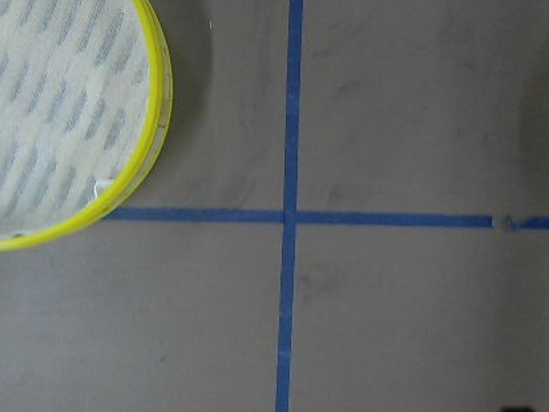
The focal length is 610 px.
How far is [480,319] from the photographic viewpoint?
18.89 inches

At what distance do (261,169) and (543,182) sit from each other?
0.22m

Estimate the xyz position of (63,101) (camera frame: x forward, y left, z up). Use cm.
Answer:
(39.9, 13.8, 6.8)

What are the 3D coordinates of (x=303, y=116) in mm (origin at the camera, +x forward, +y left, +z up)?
(465, -22, 68)

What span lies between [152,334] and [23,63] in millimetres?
215

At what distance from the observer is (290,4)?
461 millimetres

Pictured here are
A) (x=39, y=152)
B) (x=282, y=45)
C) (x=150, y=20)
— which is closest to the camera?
(x=150, y=20)

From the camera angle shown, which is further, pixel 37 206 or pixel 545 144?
pixel 545 144

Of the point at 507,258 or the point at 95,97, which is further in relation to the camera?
the point at 507,258

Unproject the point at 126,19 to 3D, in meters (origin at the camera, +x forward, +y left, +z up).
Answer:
(0.393, 0.095, 0.121)

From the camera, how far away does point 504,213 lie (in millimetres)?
478

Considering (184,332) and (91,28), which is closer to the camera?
(91,28)

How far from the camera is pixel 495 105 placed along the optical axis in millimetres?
474

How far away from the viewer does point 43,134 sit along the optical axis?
0.40 meters

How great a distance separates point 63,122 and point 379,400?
1.017 ft

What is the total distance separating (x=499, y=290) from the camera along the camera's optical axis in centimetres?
48.0

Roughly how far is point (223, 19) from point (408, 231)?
21.4 cm

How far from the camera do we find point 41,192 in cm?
39.9

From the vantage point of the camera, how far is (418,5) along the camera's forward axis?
467 mm

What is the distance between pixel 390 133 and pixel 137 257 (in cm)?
21.3

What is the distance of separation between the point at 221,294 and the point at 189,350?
49 millimetres

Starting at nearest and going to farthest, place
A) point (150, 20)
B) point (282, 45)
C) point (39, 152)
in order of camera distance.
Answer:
point (150, 20) → point (39, 152) → point (282, 45)

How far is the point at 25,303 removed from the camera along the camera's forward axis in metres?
0.46
